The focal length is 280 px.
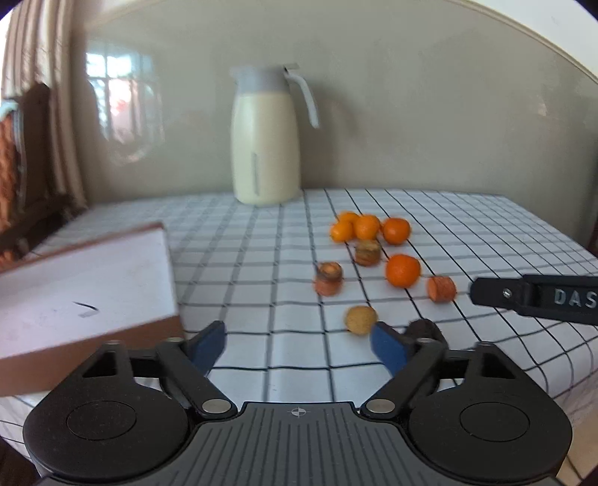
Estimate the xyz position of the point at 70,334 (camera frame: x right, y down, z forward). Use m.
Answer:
(-0.238, 0.080, 0.210)

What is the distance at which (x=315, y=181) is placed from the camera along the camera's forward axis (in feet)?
2.081

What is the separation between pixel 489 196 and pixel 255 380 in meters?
0.721

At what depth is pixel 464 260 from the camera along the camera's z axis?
33.1cm

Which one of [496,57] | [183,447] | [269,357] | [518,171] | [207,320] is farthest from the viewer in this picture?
[518,171]

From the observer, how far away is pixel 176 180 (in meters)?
0.625

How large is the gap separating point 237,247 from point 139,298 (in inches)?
6.00

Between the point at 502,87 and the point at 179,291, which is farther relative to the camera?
the point at 502,87

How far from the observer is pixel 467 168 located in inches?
24.14

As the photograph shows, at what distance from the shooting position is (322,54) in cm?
49.7

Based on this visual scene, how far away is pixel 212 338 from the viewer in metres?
0.113

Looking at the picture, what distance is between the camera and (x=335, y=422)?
0.055m

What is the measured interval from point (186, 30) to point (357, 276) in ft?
2.157

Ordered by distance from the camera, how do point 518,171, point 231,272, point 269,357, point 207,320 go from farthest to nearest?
point 518,171 > point 231,272 > point 207,320 > point 269,357

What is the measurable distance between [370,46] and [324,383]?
659mm

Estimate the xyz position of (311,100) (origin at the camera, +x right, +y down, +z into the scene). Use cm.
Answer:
(2.3, -28.2, 44.5)

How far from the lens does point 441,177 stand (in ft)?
2.057

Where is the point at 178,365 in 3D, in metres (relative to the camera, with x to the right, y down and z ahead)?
(-0.037, 0.034, 0.076)

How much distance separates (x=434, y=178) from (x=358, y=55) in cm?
35.6

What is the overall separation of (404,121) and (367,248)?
42.9 centimetres

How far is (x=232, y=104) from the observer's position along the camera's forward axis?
1.802 ft

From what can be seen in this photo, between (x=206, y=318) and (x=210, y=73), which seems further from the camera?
(x=210, y=73)
